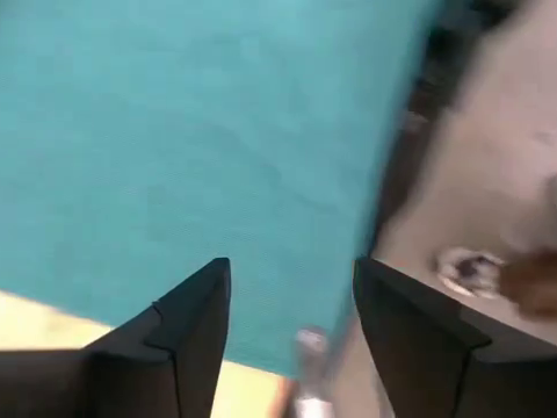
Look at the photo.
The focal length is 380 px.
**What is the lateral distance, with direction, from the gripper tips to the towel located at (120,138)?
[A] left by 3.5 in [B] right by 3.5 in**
A

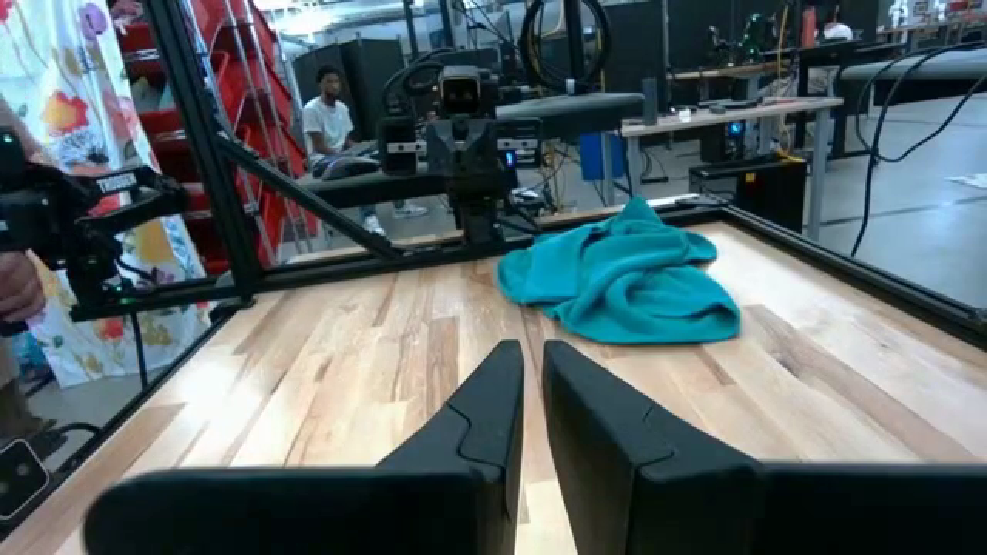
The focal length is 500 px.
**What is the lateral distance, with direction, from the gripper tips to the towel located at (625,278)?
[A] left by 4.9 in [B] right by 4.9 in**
B

